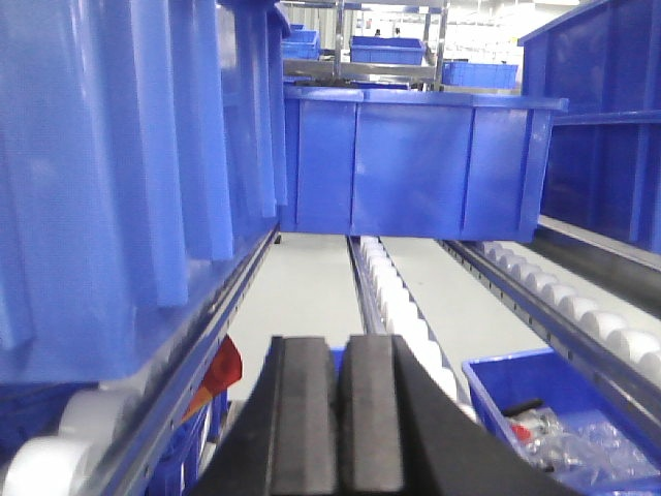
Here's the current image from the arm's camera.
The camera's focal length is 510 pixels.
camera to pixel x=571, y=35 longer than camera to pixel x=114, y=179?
Yes.

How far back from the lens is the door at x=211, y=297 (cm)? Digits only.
Door not found.

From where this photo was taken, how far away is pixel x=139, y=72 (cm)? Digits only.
19.4

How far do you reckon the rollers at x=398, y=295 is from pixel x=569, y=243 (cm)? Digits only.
27.5

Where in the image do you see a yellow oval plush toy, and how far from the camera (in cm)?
No yellow oval plush toy in this image.

